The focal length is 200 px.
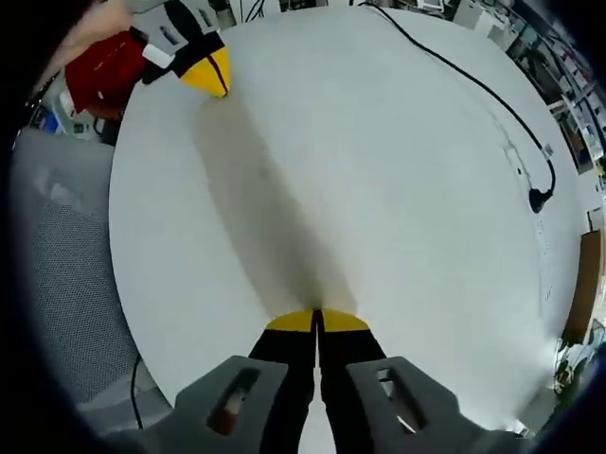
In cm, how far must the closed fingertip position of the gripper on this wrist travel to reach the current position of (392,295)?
6.1

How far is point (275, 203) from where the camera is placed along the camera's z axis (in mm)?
166

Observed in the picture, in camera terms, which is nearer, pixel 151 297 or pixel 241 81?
pixel 151 297

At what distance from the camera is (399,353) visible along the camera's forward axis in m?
0.142

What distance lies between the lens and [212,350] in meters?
0.148

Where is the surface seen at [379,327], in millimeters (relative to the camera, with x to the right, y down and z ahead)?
(57, 91, 147)

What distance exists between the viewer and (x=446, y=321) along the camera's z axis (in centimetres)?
14.4

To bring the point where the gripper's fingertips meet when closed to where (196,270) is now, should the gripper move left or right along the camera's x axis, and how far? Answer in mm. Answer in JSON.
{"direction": "left", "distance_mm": 119}

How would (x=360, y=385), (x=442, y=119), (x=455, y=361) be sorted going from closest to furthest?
(x=360, y=385)
(x=455, y=361)
(x=442, y=119)

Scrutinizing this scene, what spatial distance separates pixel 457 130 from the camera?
0.175 m

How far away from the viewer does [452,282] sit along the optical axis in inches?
5.91

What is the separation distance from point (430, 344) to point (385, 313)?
0.066 meters

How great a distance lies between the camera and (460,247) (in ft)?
0.508

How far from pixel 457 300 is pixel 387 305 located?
7.9 cm

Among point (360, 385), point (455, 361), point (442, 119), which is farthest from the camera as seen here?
point (442, 119)

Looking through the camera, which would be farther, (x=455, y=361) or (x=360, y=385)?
(x=455, y=361)

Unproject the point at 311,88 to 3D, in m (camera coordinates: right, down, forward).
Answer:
(-0.001, -0.148, 0.186)

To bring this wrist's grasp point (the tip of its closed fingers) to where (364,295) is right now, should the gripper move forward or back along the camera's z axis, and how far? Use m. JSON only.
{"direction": "forward", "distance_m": 0.024}

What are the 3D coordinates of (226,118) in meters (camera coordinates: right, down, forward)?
(-0.094, -0.113, 0.184)

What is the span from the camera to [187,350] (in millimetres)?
148

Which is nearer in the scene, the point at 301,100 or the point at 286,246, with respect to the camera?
the point at 286,246

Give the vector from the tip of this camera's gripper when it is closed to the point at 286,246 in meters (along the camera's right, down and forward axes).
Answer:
(-0.032, -0.035, 0.033)

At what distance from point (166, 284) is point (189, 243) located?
5.6 cm

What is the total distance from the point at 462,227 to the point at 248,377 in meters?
0.207

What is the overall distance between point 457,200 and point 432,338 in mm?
138

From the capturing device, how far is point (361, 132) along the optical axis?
0.574 ft

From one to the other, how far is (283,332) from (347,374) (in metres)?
0.041
